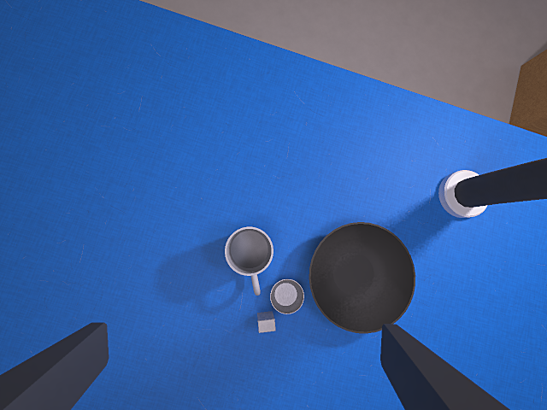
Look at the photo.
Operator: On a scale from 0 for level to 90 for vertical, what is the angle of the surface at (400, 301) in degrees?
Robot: Roughly 60 degrees.
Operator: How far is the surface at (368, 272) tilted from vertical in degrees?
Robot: Roughly 90 degrees.
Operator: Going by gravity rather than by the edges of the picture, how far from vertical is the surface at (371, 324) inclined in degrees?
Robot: Roughly 29 degrees.
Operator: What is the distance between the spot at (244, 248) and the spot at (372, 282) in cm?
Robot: Roughly 24 centimeters.
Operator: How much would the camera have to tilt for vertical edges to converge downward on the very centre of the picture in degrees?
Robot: Roughly 8 degrees.
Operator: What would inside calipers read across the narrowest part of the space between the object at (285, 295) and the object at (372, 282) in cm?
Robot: Roughly 2 centimeters.
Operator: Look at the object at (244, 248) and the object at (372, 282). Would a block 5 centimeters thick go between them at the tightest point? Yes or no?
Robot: Yes.
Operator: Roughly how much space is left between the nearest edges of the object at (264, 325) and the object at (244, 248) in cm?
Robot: Roughly 4 centimeters.
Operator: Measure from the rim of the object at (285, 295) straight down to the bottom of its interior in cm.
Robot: Roughly 2 centimeters.
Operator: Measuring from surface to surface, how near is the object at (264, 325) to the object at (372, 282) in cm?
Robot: Roughly 7 centimeters.
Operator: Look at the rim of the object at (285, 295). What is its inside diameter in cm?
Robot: Roughly 6 centimeters.
